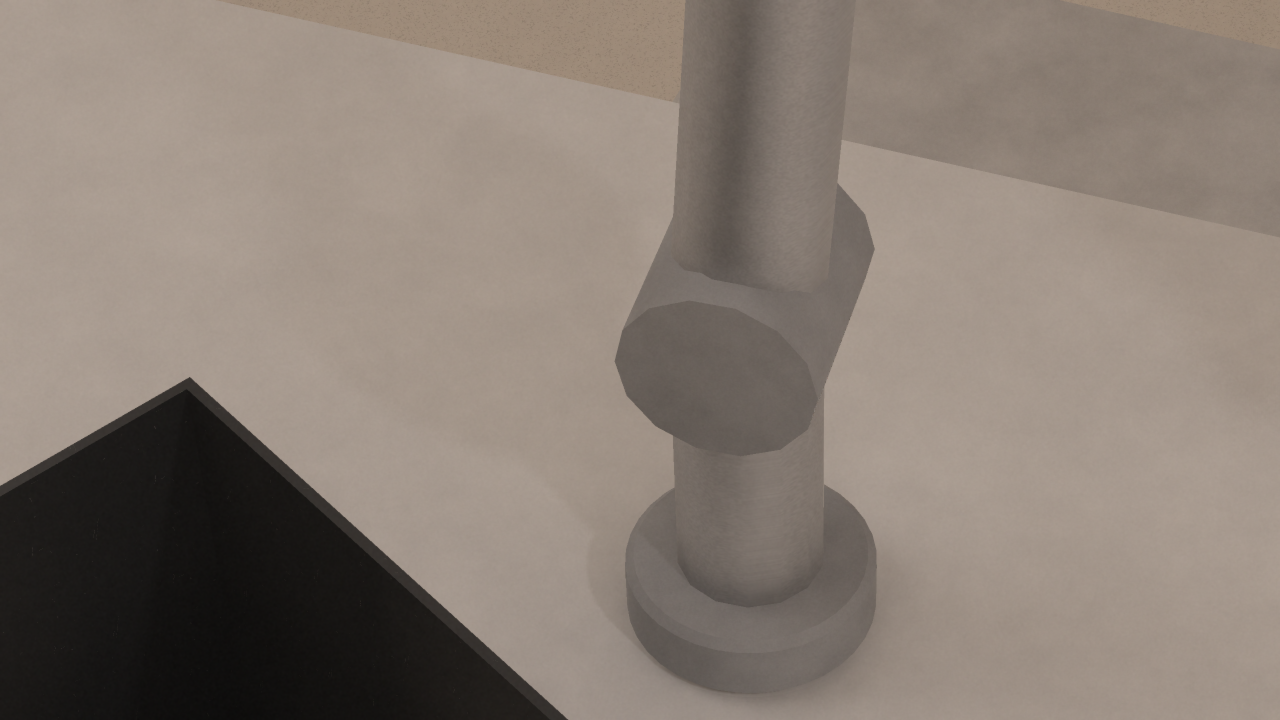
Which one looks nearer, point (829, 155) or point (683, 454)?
point (829, 155)

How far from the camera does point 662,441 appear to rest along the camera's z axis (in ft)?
5.54

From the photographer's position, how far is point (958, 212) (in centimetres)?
180.1

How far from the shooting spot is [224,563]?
4.833 feet

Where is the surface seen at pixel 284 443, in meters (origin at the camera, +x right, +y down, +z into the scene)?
(-0.172, 0.040, 1.698)

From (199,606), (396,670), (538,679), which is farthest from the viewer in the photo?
(538,679)

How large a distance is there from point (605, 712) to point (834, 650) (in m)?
0.11

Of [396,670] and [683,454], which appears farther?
[683,454]

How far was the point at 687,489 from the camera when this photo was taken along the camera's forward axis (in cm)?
153.2

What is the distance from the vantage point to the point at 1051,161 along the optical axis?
7.231ft

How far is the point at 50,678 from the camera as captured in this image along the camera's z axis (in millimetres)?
1448

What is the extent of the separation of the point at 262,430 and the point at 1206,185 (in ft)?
2.40

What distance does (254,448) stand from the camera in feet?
4.54

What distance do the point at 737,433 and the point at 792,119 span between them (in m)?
0.16

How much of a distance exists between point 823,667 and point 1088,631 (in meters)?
0.12

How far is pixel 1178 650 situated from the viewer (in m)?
1.58

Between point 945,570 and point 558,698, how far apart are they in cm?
19.2

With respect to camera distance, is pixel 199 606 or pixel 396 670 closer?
pixel 396 670

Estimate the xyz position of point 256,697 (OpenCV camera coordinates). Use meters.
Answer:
(-0.167, 0.147, 1.524)

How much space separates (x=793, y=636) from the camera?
1553mm

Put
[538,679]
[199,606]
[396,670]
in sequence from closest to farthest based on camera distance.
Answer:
[396,670] → [199,606] → [538,679]

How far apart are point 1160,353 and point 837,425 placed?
0.17m

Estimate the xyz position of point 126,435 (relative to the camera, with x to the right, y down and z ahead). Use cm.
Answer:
(-20.5, 3.0, 139.9)
